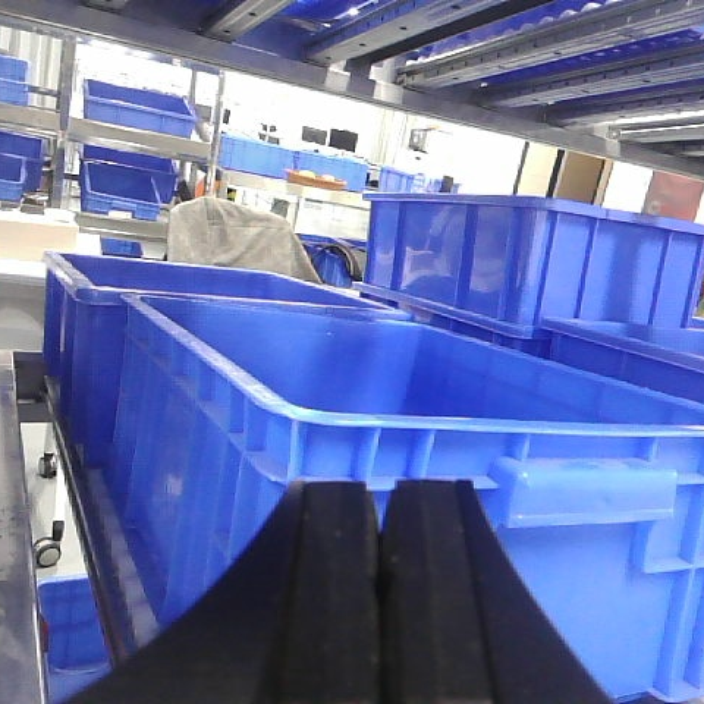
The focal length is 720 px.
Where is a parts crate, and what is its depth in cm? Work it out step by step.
Position in the image: (518, 260)
Edges: (539, 329), (543, 199)
Span in the image = √((543 - 539)² + (329 - 199)²) = 130 px
Actual span ≈ 15.7 cm
Depth = focal length · actual span / span in the image = 720 · 15.7 / 130 = 87.0 cm
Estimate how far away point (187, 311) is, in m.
0.637
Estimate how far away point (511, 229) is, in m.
0.881
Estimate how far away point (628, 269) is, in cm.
93.5
